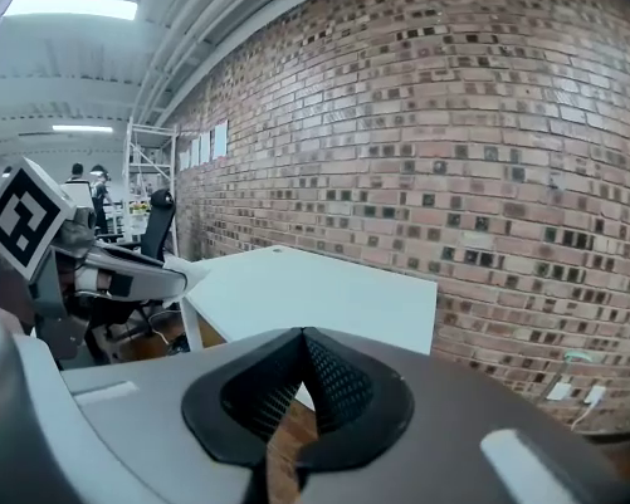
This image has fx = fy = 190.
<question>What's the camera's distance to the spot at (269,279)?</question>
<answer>About 60.7 cm.</answer>
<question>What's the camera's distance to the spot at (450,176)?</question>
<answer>About 55.8 cm.</answer>
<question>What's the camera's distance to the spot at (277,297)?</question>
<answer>About 50.1 cm.</answer>
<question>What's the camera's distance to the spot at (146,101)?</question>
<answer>About 184.8 cm.</answer>
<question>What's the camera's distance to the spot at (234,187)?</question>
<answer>About 125.1 cm.</answer>
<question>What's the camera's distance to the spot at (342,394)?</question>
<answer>About 7.5 cm.</answer>
